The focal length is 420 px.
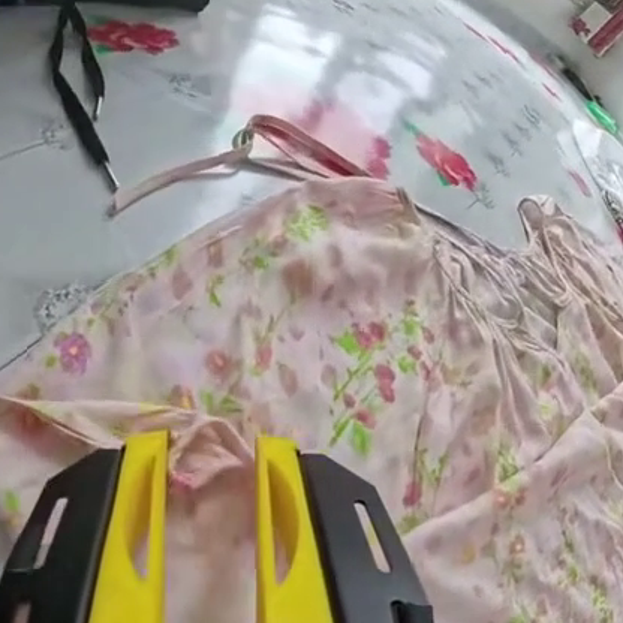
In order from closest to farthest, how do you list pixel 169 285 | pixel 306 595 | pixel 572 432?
pixel 306 595 < pixel 169 285 < pixel 572 432

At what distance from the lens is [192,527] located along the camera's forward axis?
0.154 metres

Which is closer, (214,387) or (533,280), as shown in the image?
(214,387)

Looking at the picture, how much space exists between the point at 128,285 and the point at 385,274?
0.153 meters

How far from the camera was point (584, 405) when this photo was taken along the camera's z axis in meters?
0.329

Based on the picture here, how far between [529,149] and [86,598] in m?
0.757

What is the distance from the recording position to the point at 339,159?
324mm

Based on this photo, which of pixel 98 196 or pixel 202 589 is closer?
pixel 202 589

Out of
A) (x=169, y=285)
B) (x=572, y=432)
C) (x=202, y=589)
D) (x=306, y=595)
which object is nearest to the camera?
(x=306, y=595)

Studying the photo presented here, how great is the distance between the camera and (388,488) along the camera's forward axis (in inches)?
7.80

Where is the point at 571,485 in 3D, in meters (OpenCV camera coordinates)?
(0.199, 0.112, 0.269)

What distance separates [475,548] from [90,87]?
383 mm

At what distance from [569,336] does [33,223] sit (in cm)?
42.0

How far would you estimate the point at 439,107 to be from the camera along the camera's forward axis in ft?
1.685

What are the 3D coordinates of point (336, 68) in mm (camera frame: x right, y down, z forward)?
(36, -266, 439)

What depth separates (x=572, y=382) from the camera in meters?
0.333

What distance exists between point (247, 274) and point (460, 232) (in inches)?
8.50

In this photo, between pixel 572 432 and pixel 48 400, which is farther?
pixel 572 432

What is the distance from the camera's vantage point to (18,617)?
4.7cm

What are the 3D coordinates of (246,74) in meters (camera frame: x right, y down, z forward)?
(-0.046, -0.212, 0.351)

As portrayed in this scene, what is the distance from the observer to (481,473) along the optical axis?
0.744 feet

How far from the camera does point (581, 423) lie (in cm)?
29.9

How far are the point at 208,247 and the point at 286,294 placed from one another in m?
0.047
